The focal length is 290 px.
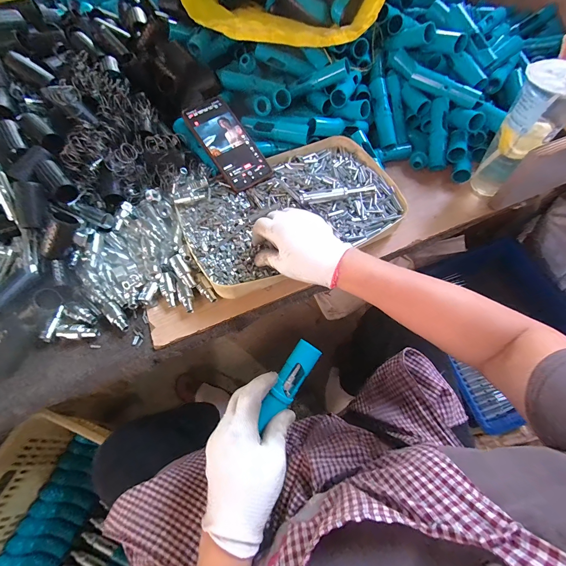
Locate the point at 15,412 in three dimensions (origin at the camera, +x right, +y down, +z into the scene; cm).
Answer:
(-35.0, 17.0, 38.1)

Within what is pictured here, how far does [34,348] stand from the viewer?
0.41 metres

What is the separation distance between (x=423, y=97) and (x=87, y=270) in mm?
645

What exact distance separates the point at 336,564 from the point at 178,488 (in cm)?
25.6

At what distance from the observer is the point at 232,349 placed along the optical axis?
0.97 metres

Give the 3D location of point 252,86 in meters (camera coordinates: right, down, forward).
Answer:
(-0.058, -0.371, 0.550)

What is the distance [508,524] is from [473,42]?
0.69 m

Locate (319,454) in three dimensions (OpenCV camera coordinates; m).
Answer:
(0.050, 0.236, 0.401)

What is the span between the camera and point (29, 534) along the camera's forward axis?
2.258ft

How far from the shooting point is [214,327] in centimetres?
42.3

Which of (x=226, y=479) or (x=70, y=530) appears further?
(x=70, y=530)

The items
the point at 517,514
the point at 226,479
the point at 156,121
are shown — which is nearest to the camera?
the point at 517,514

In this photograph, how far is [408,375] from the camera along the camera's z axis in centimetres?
48.7

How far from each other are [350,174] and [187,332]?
1.210 ft

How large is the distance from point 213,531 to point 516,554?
0.726 ft

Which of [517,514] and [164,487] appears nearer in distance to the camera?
[517,514]

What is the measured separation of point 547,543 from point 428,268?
2.298ft

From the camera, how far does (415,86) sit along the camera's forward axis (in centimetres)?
53.8

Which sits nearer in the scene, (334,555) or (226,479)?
(334,555)

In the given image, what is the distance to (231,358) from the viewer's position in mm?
972

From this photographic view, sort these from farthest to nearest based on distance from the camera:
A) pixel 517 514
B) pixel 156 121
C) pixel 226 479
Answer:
1. pixel 156 121
2. pixel 226 479
3. pixel 517 514

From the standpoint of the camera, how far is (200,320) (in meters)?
0.42

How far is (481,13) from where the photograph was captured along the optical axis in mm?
627
